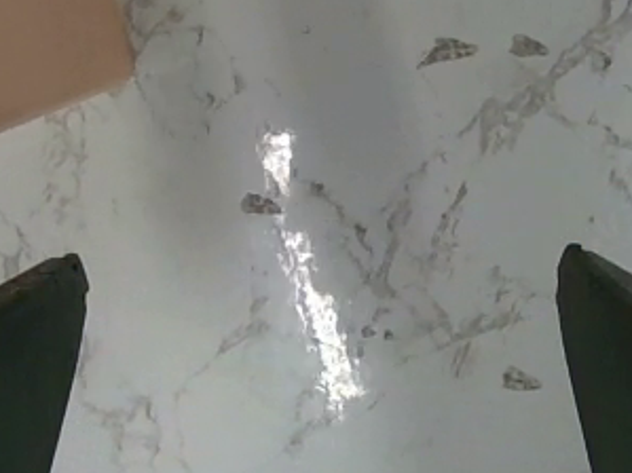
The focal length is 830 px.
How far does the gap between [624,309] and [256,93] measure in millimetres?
121

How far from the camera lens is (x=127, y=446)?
0.245 meters

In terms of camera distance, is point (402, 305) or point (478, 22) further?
point (402, 305)

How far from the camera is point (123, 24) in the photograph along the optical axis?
0.210 m

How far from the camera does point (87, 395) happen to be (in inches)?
9.52

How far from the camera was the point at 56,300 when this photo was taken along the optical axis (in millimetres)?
136

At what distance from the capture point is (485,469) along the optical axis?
23.9 cm

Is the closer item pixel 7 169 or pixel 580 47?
pixel 580 47

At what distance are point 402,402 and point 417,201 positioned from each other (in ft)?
0.189

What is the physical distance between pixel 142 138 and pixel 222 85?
0.085 ft

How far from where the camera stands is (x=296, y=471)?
0.244m

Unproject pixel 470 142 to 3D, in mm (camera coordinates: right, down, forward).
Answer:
(40, -24, 212)

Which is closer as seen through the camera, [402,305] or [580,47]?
[580,47]

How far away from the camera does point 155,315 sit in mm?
233

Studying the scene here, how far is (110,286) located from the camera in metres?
0.231

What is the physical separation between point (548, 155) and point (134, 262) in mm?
114

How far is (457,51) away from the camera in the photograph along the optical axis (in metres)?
0.206

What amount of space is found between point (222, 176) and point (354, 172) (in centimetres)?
3.5

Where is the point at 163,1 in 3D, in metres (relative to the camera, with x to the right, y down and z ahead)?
(-0.039, -0.060, 0.208)

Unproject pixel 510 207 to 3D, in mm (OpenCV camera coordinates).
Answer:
(51, -8, 216)
